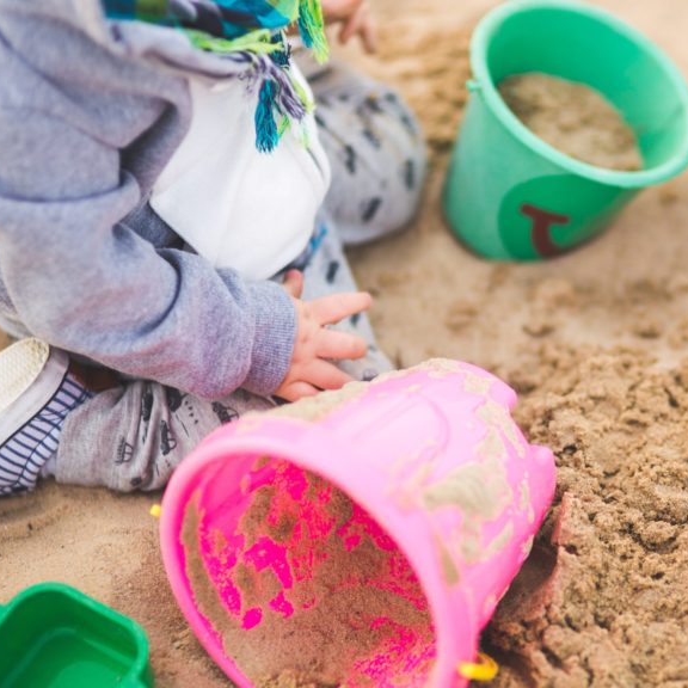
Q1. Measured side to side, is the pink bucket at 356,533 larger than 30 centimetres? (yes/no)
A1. No.

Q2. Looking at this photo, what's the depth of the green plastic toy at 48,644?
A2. 66.6 centimetres.

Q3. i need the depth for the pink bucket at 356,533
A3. 69.3 centimetres.

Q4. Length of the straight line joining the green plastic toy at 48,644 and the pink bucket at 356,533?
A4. 14.7 centimetres.

